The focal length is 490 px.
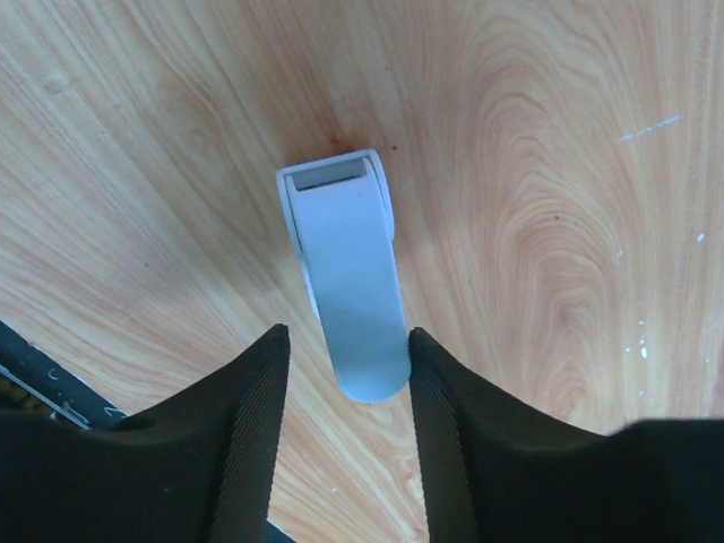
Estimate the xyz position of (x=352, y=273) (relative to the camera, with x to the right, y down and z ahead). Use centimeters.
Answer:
(-0.2, 0.0, 12.1)

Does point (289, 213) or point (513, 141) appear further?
point (513, 141)

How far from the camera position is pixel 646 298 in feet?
0.736

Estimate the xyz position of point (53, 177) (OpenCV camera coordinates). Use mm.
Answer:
(-79, -24, 122)

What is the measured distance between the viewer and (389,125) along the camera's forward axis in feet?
0.461

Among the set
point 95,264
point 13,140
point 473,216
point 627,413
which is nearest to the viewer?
point 13,140

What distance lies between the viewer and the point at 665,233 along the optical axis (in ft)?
0.661

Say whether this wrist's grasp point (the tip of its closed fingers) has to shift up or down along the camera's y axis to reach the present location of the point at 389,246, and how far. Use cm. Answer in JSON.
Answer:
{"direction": "up", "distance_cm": 2.6}

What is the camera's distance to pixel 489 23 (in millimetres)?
131

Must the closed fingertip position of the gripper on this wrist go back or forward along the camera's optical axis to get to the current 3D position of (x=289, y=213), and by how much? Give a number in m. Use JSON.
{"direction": "back", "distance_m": 0.028}

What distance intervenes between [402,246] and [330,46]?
0.068 meters

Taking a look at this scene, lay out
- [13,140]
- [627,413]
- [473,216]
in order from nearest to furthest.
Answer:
[13,140], [473,216], [627,413]

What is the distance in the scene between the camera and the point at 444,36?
130mm

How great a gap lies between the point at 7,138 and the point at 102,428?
11.6cm

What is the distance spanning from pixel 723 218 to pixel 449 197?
130 mm

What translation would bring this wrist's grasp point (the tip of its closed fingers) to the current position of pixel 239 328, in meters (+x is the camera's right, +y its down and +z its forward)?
(-0.038, 0.000, 0.019)

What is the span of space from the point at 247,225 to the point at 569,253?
0.410 ft

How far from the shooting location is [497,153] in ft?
0.511

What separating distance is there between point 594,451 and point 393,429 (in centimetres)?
20.0

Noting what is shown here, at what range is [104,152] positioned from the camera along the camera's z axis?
0.123 m

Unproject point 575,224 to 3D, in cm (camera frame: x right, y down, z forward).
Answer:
(7.9, -1.7, 18.4)

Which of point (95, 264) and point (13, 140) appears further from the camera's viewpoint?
point (95, 264)

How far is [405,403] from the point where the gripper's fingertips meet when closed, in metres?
0.084

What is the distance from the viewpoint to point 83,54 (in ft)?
0.358

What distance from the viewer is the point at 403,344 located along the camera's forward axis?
131mm

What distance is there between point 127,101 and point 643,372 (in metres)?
0.272

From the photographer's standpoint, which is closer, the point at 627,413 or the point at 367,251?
the point at 367,251
